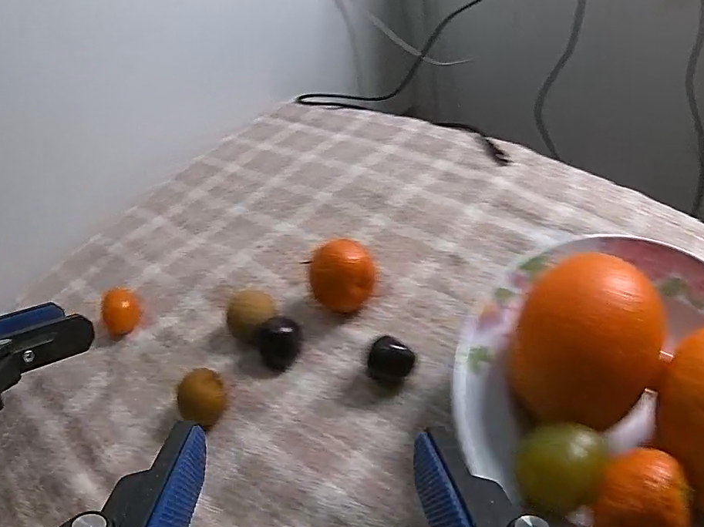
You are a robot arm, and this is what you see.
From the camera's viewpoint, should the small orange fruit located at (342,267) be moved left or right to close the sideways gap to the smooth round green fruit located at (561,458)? right
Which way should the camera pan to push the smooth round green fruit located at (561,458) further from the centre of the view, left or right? left
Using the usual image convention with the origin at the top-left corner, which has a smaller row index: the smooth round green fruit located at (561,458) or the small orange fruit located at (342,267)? the small orange fruit
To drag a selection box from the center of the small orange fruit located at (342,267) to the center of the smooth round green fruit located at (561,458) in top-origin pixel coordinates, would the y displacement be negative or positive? positive
